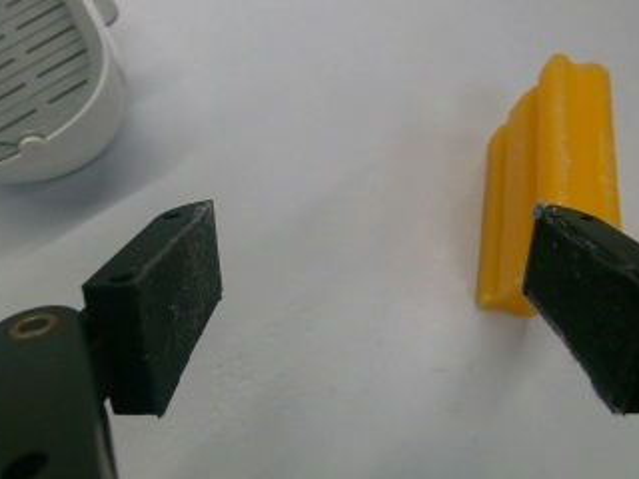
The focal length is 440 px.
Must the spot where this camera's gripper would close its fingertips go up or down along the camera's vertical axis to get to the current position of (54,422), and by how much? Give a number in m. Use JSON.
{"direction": "down", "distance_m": 0.027}

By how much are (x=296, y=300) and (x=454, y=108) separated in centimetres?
15.5

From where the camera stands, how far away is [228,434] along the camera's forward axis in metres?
0.183

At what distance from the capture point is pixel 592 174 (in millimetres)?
166

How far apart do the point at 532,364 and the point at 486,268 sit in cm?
5.1

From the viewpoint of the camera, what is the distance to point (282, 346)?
7.82 inches

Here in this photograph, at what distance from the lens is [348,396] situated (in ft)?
0.630

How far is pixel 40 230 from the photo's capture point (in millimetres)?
213

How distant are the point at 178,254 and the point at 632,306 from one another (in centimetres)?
8.3

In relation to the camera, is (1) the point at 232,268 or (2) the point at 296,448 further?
(1) the point at 232,268

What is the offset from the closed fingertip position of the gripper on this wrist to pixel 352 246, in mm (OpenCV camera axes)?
(6, 8, 114)

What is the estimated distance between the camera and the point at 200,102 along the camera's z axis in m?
0.249

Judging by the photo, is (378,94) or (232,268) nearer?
(232,268)

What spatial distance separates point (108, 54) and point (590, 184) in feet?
0.674

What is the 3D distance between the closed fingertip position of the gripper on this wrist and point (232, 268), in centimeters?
11.9

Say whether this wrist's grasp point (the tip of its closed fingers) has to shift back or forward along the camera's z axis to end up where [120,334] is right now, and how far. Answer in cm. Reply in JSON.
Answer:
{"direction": "back", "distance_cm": 3.2}

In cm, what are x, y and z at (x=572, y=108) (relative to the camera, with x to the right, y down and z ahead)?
(10.9, -5.6, 17.9)

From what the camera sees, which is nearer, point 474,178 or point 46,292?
point 46,292

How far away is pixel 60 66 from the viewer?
0.205 metres

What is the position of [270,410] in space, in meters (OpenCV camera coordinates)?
(-0.021, 0.073, 0.188)

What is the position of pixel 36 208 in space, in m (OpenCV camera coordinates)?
(-0.136, -0.015, 0.217)

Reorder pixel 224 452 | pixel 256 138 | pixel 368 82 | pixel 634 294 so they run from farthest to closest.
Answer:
pixel 368 82
pixel 256 138
pixel 224 452
pixel 634 294

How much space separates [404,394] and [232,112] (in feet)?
0.575

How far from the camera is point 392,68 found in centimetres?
27.1

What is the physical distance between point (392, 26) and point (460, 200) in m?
0.134

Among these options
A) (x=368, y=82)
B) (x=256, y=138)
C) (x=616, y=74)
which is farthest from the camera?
(x=616, y=74)

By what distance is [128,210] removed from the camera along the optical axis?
220 mm
